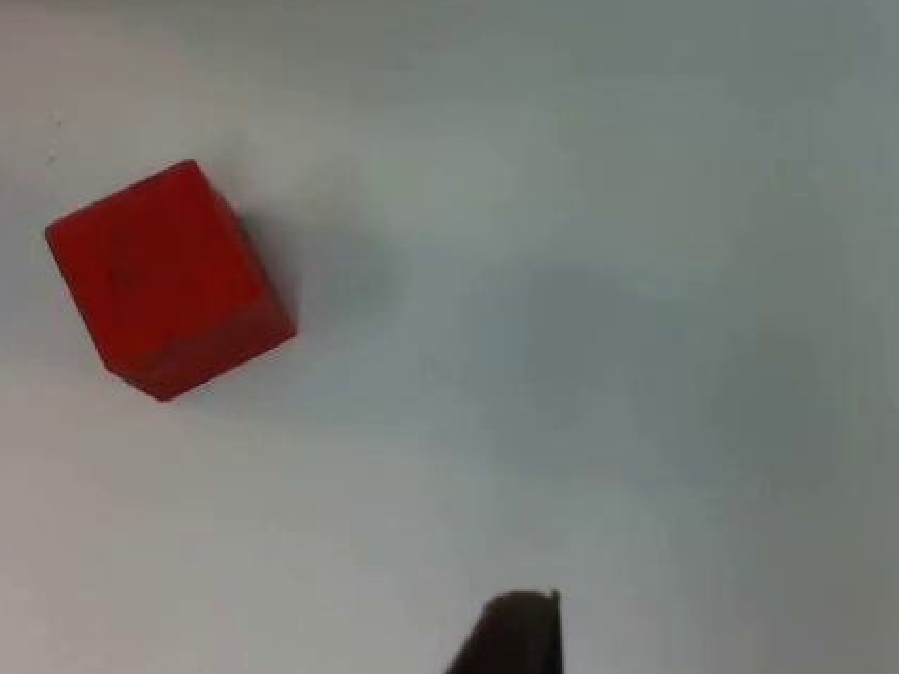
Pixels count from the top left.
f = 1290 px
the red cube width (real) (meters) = 0.05
